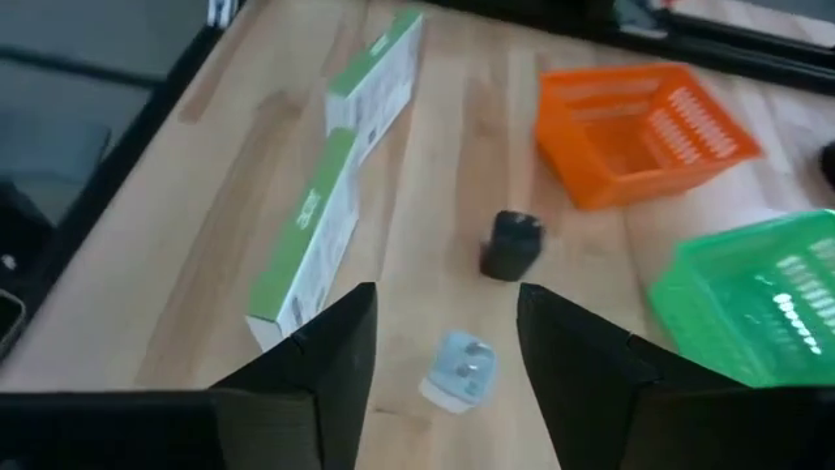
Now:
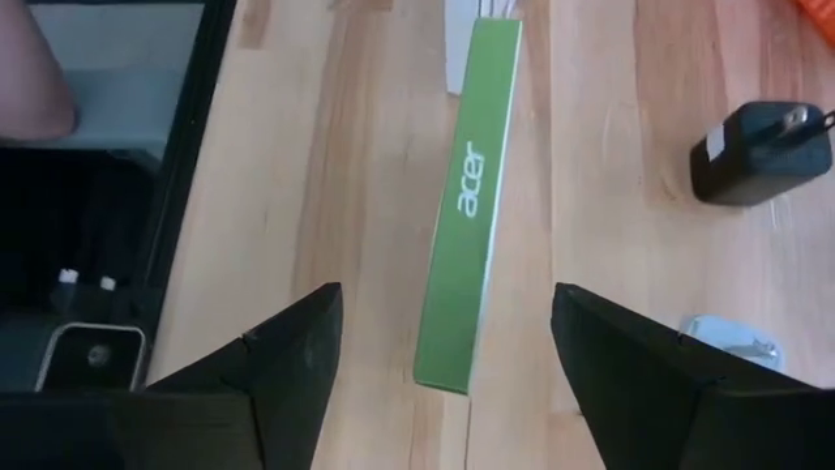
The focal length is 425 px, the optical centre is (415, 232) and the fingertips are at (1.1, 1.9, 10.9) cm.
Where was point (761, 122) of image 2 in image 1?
[505, 222]
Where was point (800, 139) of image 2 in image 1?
[525, 234]
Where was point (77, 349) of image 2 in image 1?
out of view
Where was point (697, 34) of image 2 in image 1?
[495, 177]
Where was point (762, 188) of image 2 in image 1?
[510, 265]
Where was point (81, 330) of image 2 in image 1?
out of view
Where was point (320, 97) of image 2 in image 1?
[233, 162]
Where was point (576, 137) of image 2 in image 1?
[408, 223]
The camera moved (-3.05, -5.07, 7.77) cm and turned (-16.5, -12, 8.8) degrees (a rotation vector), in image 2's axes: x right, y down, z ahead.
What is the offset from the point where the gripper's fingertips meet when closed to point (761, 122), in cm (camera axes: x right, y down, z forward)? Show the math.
In image 1: (505, 222)
Lens distortion: small
Without the rotation = (505, 222) rotated by (16.5, 12, -8.8) degrees = (599, 66)
Parallax in x = 599 - 761 = -162 px
Pixels from centre = 599 - 415 = 184 px
Depth = (focal length × move right - pixels from centre × move ahead) / parallax = (425 × (-3.05) - 184 × 7.77) / (-162) = (-1296.25 - 1429.68) / (-162) = -2725.93 / (-162) = 16.8 cm
Right of the camera ≈ 13.9 cm
Down from the camera ≈ -4.5 cm
From the fingertips = (right, down, depth) - fingertips = (13.9, -4.5, 16.8) - (1.1, 1.9, 10.9) = (12.8, -6.4, 5.9) cm
Would closing now pinch that exact spot? no
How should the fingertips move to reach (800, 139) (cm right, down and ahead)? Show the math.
In image 1: (525, 234)
Lens distortion: small
Without the rotation = (525, 234) rotated by (16.5, 12, -8.8) degrees = (624, 76)
Parallax in x = 624 - 800 = -176 px
Pixels from centre = 624 - 415 = 209 px
Depth = (focal length × move right - pixels from centre × move ahead) / parallax = (425 × (-3.05) - 209 × 7.77) / (-176) = (-1296.25 - 1623.93) / (-176) = -2920.18 / (-176) = 16.6 cm
Right of the camera ≈ 15.3 cm
Down from the camera ≈ -3.7 cm
From the fingertips = (right, down, depth) - fingertips = (15.3, -3.7, 16.6) - (1.1, 1.9, 10.9) = (14.2, -5.6, 5.7) cm
Would closing now pinch that exact spot? no
